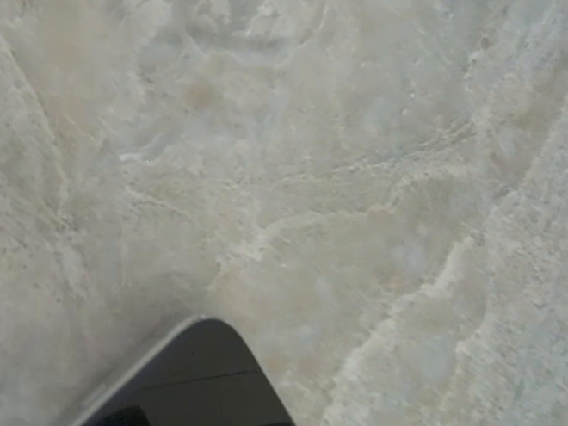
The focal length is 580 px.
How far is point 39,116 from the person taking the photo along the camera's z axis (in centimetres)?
11.5

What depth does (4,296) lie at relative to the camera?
10.5 cm

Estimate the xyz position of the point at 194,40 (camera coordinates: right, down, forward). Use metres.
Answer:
(-0.022, -0.041, 0.146)

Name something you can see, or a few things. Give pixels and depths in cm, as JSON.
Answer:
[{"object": "phone", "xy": [199, 396], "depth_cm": 12.6}]

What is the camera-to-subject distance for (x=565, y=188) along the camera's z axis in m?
0.24

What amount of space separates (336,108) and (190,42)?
0.05 metres

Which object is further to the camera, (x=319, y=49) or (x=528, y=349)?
(x=528, y=349)

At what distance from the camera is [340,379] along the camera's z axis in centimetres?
16.3

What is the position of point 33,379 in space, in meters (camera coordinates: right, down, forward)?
(-0.048, 0.031, 0.108)

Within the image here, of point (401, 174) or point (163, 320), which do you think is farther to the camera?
point (401, 174)

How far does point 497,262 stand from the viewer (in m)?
0.21

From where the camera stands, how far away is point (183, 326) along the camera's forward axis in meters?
0.13

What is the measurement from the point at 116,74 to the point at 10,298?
0.05 m

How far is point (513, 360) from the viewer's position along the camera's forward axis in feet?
0.69

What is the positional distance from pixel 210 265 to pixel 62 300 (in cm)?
3.8

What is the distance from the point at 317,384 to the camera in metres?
0.16

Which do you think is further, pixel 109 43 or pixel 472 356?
pixel 472 356
